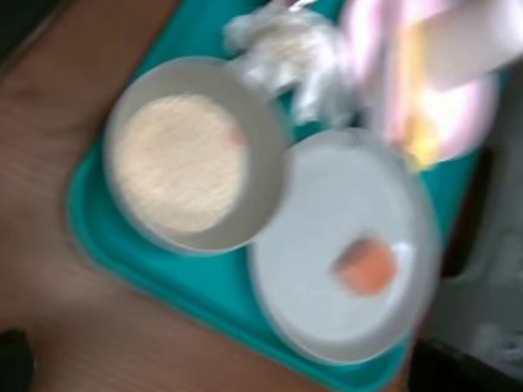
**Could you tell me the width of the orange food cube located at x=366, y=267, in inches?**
2 in.

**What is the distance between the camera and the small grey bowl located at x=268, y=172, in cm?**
28 cm.

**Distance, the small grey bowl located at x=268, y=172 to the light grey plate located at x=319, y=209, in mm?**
70 mm.

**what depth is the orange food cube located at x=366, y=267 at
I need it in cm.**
32 cm.

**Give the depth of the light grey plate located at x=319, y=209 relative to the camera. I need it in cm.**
32 cm.

